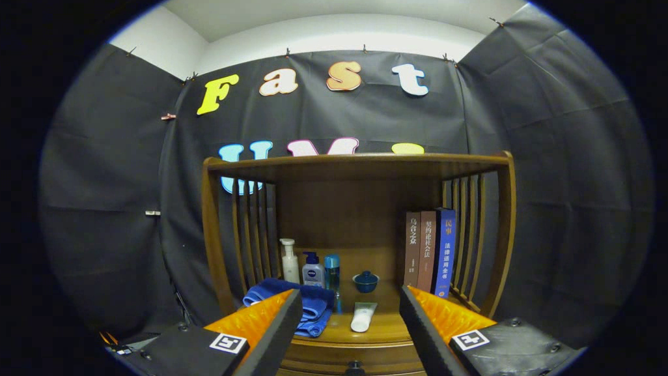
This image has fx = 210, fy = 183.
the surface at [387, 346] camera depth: 273 millimeters
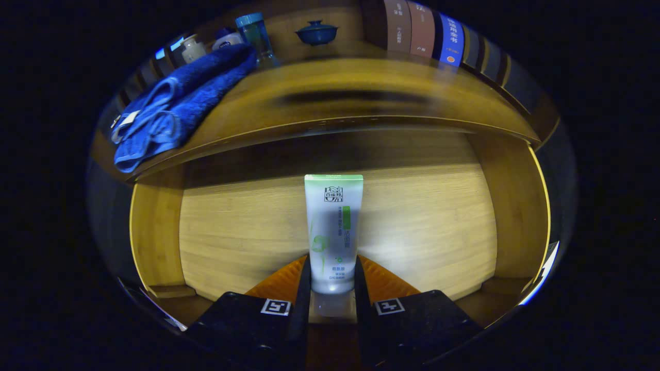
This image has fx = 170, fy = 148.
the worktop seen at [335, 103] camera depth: 80 millimeters
